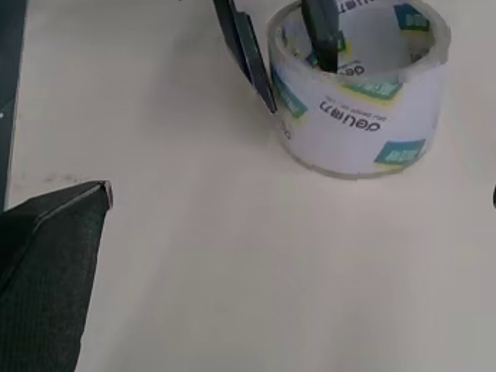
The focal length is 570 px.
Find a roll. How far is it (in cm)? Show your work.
Position in the image: (359, 102)
Edges: (272, 82), (443, 82)
Size in pixels = 443 - 272 = 171 px
Physical size ≈ 7.8 cm
Distance from the camera = focal length × physical size / size in pixels = 570 × 7.8 / 171 = 26.0 cm
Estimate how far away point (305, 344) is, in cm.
22.1
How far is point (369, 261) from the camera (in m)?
0.245
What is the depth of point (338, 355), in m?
0.217
